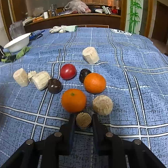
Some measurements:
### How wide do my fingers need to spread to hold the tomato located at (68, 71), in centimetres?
3.1 centimetres.

